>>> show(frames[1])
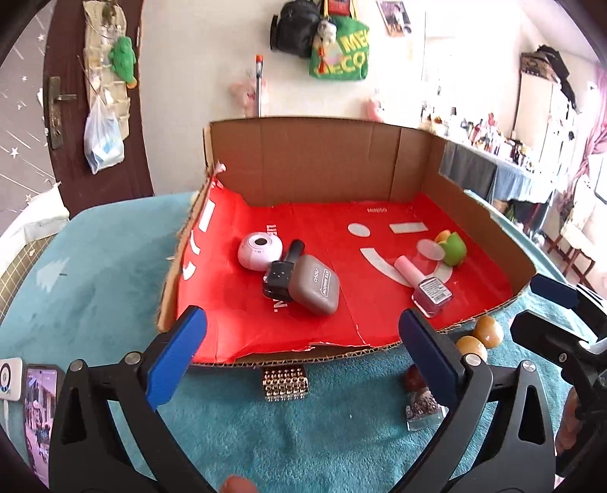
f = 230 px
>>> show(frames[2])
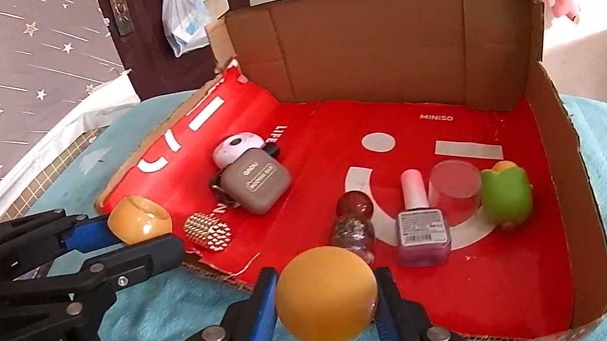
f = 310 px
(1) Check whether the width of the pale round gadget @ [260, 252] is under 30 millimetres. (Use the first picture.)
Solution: No.
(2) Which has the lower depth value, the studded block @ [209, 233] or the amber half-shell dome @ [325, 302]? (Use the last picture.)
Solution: The amber half-shell dome.
